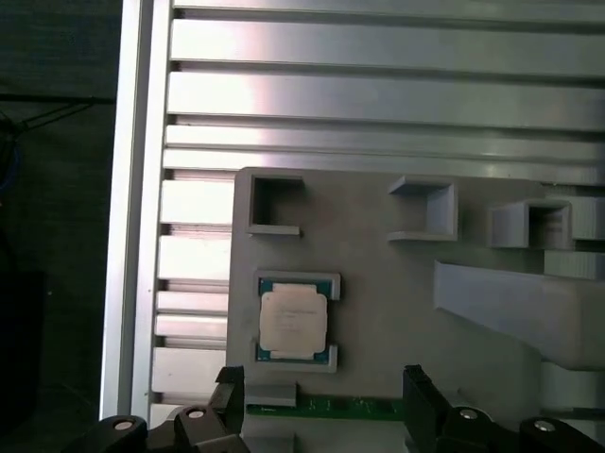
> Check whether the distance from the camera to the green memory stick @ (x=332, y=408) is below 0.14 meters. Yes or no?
No
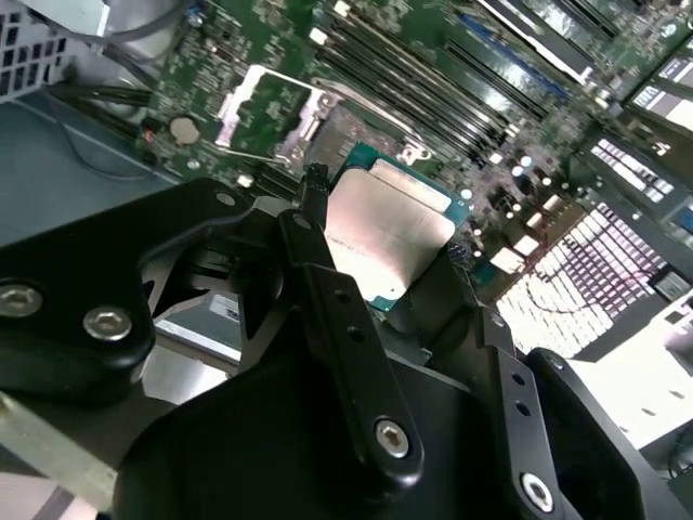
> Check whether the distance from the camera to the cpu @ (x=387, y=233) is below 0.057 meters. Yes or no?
No
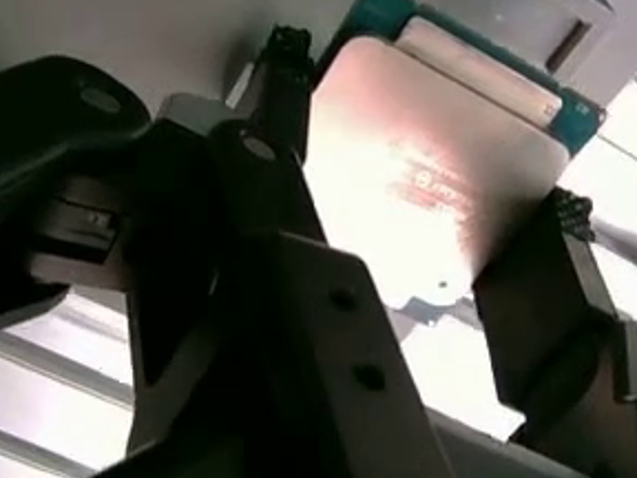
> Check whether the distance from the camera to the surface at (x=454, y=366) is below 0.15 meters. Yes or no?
No
